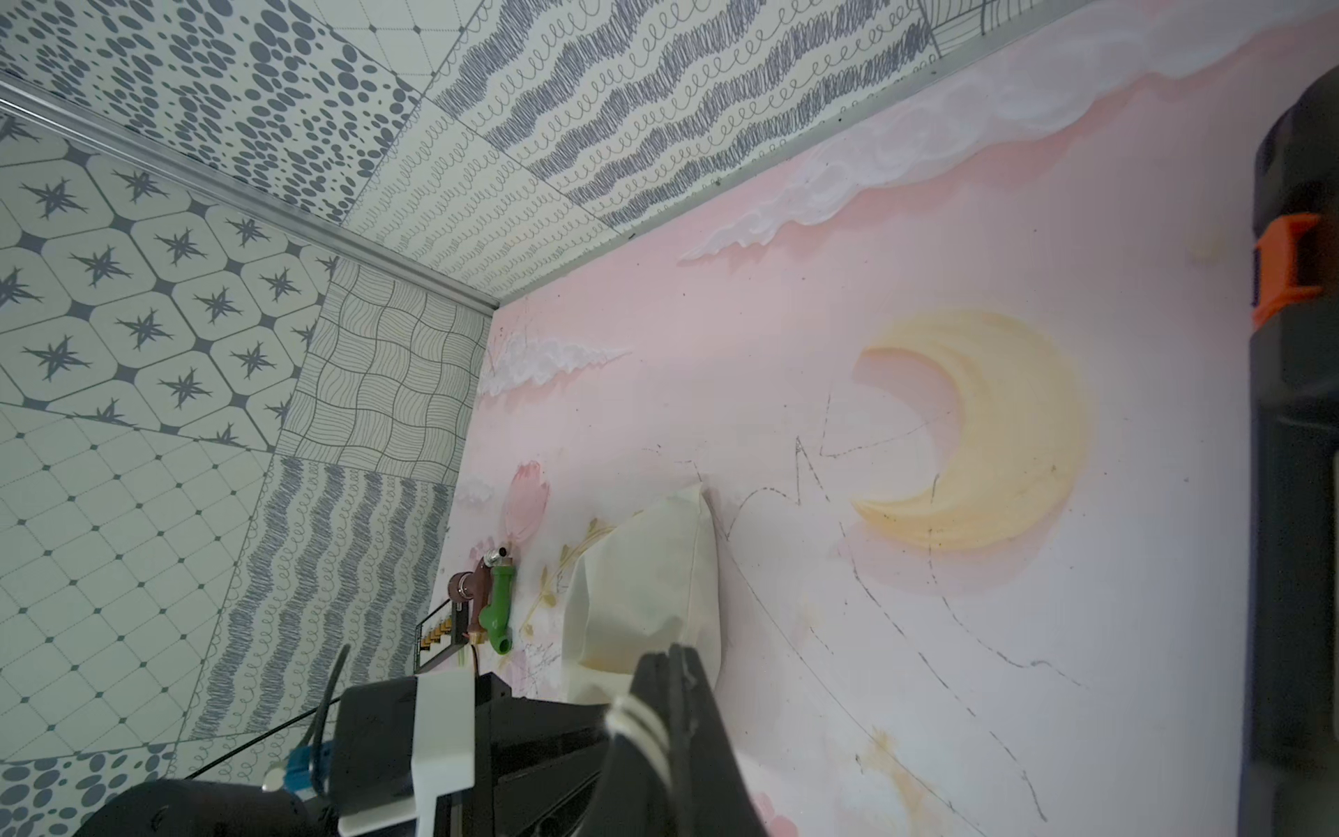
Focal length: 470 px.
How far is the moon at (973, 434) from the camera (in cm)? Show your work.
True size ≈ 14.3 cm
Edges: (963, 549), (984, 311)
Size in the image = √((984 - 963)² + (549 - 311)²) = 239 px
Depth = focal length × true size / size in the image = 470 × 14.3 / 239 = 28.1 cm
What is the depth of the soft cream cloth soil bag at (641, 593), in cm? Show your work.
True size ≈ 12.8 cm
Edges: (569, 597), (717, 590)
Size in the image = √((717 - 569)² + (597 - 590)²) = 148 px
Depth = focal length × true size / size in the image = 470 × 12.8 / 148 = 40.6 cm
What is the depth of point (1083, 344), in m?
0.266
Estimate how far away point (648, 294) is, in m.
0.570
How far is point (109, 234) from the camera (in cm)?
60.0
